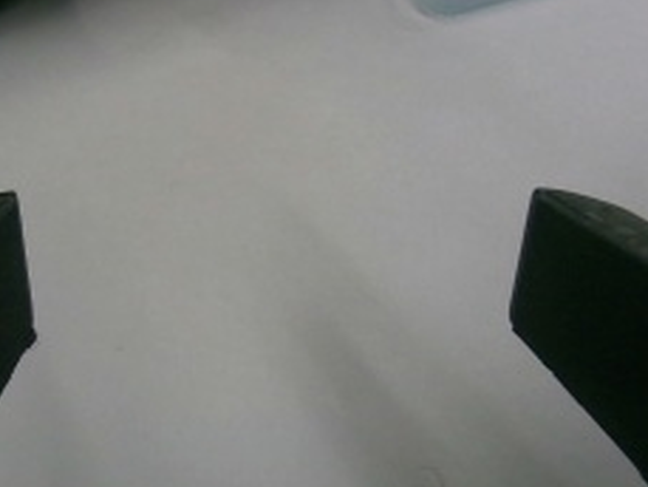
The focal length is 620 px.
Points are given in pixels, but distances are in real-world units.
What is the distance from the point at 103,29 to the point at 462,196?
178mm

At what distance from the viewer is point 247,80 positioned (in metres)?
0.233

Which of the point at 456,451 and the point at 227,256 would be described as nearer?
the point at 456,451

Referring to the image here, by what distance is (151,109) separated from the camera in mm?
232

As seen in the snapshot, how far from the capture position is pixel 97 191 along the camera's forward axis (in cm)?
21.3

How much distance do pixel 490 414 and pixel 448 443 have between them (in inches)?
0.49

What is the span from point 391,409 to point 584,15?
0.507 ft

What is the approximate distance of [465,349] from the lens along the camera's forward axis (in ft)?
0.548

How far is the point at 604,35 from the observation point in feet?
0.721

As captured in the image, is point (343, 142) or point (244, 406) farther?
point (343, 142)

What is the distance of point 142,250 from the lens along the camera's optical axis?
0.197 metres

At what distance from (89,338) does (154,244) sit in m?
0.037

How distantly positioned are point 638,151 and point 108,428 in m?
0.171

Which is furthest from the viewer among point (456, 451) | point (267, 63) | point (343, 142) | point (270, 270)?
point (267, 63)

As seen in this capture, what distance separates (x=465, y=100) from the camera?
213 mm

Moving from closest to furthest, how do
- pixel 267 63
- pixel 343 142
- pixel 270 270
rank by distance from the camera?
1. pixel 270 270
2. pixel 343 142
3. pixel 267 63

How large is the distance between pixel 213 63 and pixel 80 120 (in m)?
0.058

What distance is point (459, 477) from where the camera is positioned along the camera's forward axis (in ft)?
0.494

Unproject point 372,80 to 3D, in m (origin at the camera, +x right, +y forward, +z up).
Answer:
(0.016, 0.224, 0.058)

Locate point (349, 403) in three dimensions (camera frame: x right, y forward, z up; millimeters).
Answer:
(6, 162, -41)

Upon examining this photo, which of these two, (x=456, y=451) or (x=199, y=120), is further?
(x=199, y=120)

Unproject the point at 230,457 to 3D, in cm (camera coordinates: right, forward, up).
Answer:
(-2.4, 15.8, -5.5)

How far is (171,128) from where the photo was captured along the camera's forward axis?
0.225 metres
